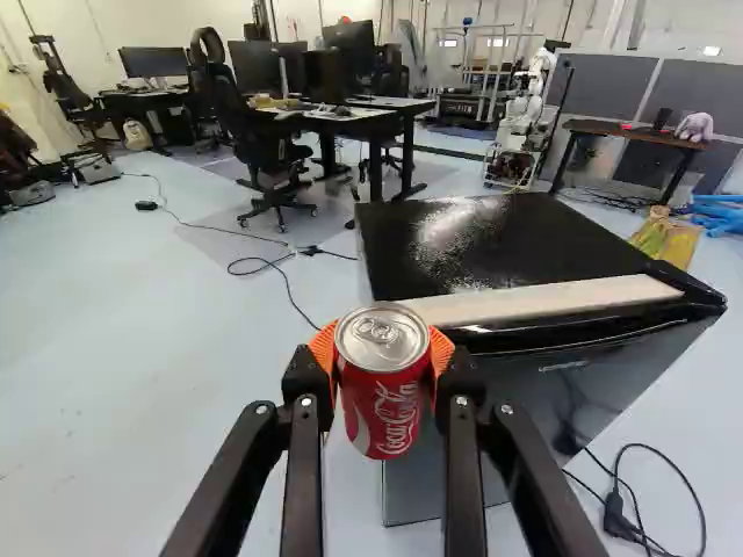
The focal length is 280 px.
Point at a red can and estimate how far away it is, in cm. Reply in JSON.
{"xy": [383, 341], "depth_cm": 16.1}
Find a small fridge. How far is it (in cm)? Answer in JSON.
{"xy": [571, 319], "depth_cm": 35.3}
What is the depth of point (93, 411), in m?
1.02
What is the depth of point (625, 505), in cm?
84.3
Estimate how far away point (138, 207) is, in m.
2.48
